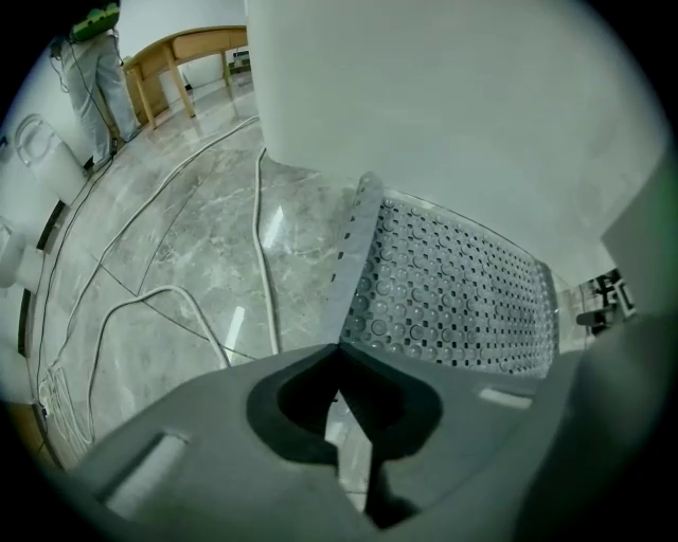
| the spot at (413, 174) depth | 25.8 cm. |
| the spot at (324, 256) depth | 23.1 cm. |
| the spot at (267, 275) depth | 21.2 cm. |
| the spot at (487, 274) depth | 25.4 cm. |
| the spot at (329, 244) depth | 23.9 cm. |
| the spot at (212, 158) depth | 30.0 cm. |
